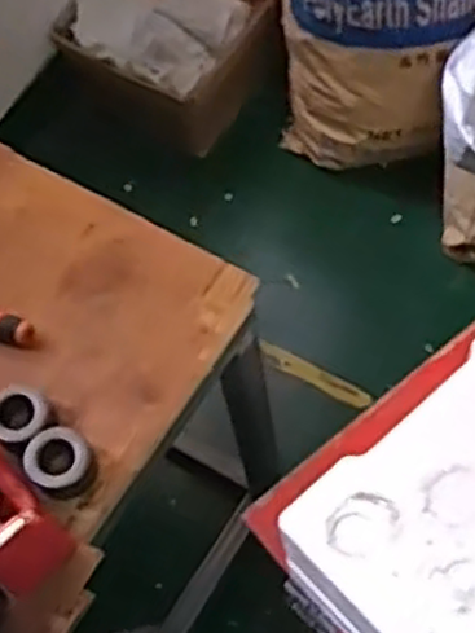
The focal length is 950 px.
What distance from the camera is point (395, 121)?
1.673 metres

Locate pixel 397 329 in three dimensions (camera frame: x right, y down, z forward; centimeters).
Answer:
(31.3, 2.6, 183.3)

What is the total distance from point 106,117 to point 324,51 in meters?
0.416

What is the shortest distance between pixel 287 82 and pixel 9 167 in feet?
2.762

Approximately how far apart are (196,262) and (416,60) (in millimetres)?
756

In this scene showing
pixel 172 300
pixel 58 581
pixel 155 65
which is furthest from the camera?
pixel 155 65

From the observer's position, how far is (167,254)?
1.015m

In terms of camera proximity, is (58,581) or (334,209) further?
(334,209)

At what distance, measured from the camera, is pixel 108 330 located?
100.3cm

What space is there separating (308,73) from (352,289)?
41.3 cm

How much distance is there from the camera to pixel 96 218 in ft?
3.432

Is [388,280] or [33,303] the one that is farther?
[388,280]

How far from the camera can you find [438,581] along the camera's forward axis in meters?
0.644

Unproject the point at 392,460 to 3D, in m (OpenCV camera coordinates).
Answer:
(0.115, 0.107, 0.690)

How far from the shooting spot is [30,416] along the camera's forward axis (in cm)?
92.3

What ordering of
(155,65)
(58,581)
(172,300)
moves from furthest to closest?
(155,65), (172,300), (58,581)

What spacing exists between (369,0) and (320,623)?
1.019m

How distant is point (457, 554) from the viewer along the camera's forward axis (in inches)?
25.59

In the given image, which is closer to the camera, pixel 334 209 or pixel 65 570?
pixel 65 570

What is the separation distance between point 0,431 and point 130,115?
989 millimetres

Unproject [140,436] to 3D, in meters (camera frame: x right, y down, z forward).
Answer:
(-0.094, 0.117, 0.921)

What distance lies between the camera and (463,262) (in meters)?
1.718

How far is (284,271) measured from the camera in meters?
1.921
